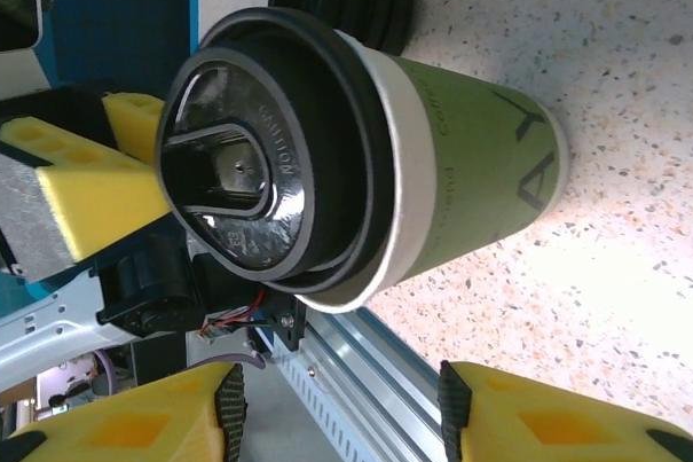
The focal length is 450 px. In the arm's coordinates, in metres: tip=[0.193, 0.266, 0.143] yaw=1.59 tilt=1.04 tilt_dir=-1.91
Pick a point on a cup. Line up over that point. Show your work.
Cup: pixel (458, 189)
Where the gripper would land: (651, 278)
Gap right in the picture ~ -0.012 m
Gap up in the picture ~ 0.037 m
Picture right, in the arm's axes = (cos(yaw), sin(yaw)) = (cos(1.59), sin(1.59)) = (-0.019, 1.000)
Picture up, in the arm's axes = (-sin(yaw), cos(yaw)) = (-1.000, -0.019)
Move = gap right * picture right + gap up * picture up = -0.012 * (-0.019, 1.000) + 0.037 * (-1.000, -0.019) = (-0.037, -0.013) m
New position = tip + move = (0.193, 0.266) + (-0.037, -0.013) = (0.156, 0.253) m
Length of the move = sqrt((-0.037)**2 + (-0.013)**2) = 0.039 m
Lined up already (within 0.02 m)? 0.039 >= 0.02, so no
